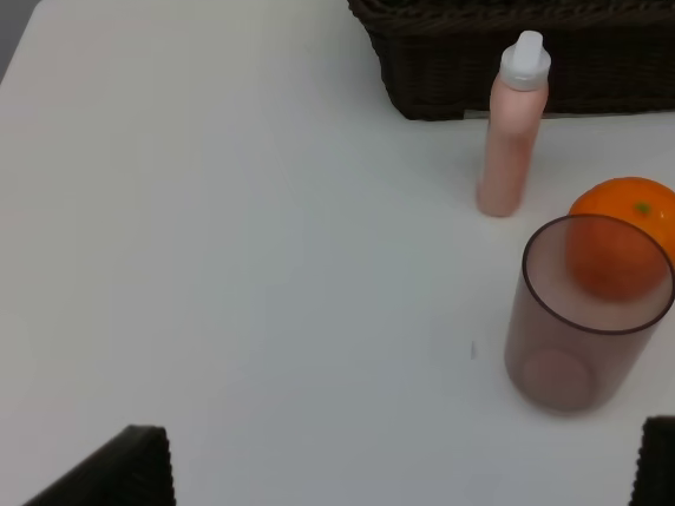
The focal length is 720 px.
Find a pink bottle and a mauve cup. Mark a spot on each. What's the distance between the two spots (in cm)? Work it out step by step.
Pink bottle: pixel (521, 85), depth ≈ 41.0 cm
Mauve cup: pixel (596, 289), depth ≈ 37.8 cm
Offset across the image ≈ 12.0 cm
Depth offset = 41.0 − 37.8 = 3.2 cm
Distance = √(offset across the image² + depth offset²) = √(12.0² + 3.2²) = 12.4 cm
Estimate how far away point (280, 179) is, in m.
0.51
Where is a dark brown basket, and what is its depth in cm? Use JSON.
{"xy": [630, 47], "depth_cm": 47.8}
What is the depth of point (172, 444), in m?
0.39
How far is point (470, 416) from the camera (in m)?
0.40
